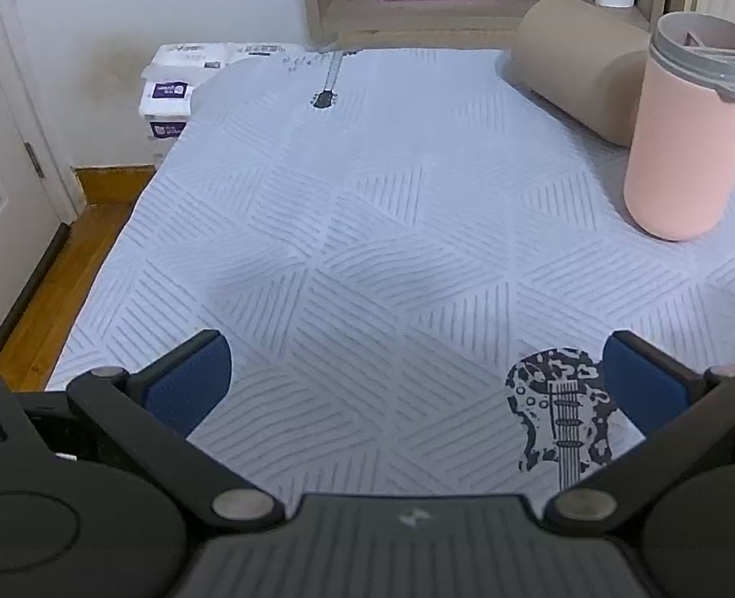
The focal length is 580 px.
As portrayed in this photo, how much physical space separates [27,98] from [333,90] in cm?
117.1

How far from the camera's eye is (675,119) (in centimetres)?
23.2

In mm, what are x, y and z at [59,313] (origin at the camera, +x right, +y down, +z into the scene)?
(-751, 60, 1294)

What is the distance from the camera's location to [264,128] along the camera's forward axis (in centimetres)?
39.5

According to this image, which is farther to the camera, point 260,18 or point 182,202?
point 260,18

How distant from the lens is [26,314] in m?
1.297

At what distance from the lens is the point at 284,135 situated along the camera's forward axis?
15.23 inches

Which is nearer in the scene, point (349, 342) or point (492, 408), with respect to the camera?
point (492, 408)

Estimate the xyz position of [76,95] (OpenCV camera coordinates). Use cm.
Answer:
(-73.2, -47.2, 125.8)

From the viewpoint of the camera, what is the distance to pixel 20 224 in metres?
1.277

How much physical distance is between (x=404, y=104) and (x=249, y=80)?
0.136 metres

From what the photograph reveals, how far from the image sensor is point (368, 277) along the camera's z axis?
0.962ft

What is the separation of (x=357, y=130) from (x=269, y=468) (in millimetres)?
240

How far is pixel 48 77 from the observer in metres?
1.221

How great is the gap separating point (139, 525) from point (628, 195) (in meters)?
0.294

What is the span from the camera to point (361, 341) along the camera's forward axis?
26.7 cm

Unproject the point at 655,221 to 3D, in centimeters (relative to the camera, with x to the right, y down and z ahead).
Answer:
(15.0, -3.7, 27.9)

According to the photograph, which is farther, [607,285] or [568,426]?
[607,285]

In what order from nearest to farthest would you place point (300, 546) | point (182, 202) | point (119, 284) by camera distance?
point (300, 546), point (119, 284), point (182, 202)

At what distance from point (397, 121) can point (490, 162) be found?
0.077m

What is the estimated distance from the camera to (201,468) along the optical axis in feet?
0.237

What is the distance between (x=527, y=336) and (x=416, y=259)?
7.2 centimetres

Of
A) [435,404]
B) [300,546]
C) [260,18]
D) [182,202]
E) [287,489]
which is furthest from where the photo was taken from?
[260,18]
